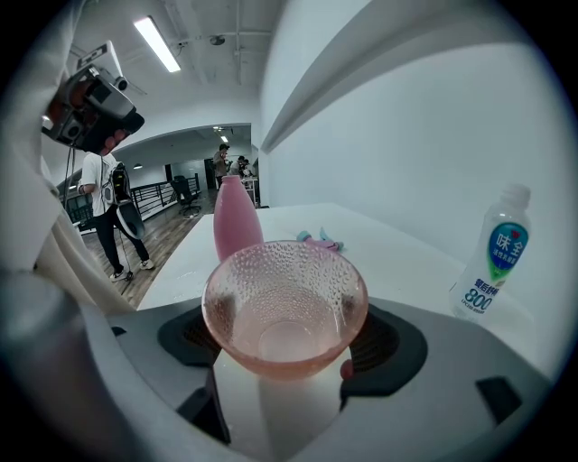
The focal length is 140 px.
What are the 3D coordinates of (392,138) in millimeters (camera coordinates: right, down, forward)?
(359, -312, 344)

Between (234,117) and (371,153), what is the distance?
11.448 ft

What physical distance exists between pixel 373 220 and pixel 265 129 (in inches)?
91.65

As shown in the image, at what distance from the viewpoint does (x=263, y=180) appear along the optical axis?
3375 mm

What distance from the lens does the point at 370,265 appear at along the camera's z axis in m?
0.222

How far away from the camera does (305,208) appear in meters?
0.585

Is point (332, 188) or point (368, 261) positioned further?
point (332, 188)

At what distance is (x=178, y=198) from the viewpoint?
2.949 m

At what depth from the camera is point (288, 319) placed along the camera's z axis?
10.0 centimetres

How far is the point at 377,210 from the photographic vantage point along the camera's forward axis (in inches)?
18.40

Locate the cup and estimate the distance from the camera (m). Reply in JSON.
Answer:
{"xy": [284, 303], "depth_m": 0.098}

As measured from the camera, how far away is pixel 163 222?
2.722 m

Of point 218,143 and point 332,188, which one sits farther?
point 218,143

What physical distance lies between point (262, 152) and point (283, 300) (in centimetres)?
359.9

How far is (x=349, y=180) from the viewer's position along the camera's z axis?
1.985ft

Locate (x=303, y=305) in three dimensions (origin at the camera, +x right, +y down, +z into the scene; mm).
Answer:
(13, 58, 97)

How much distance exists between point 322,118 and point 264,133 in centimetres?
185.2

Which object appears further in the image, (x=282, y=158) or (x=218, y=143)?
(x=218, y=143)
